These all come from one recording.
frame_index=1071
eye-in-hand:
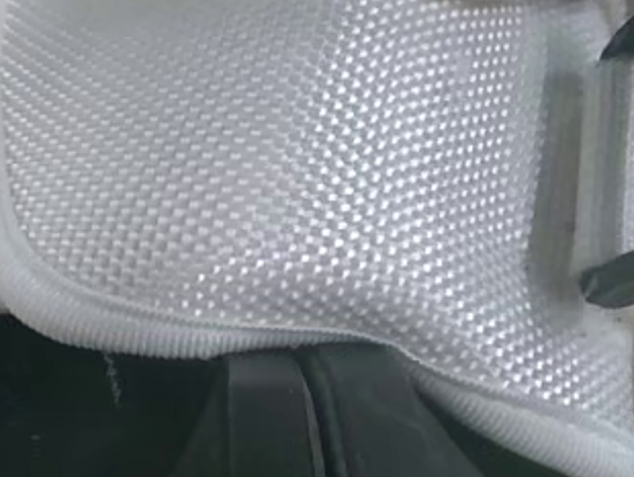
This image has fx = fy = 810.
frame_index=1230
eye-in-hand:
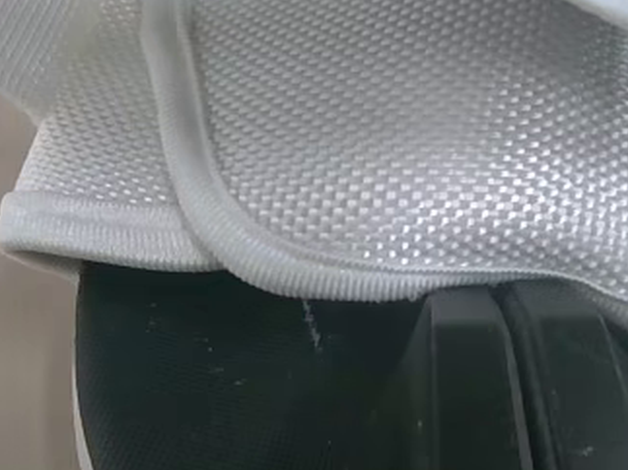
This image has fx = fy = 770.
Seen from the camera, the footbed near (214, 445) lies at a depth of 3.8 in.
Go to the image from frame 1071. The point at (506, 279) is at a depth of 3.9 in.
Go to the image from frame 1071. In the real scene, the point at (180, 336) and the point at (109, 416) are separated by 0.7 in, point to point.
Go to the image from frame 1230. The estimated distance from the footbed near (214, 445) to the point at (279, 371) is 0.5 in.
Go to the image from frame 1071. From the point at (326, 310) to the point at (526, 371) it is 1.0 in.
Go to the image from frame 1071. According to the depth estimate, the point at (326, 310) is 3.4 in from the camera.
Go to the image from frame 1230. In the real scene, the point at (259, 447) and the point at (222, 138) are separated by 1.5 in, point to point.
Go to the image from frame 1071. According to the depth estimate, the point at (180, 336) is 3.4 in from the camera.
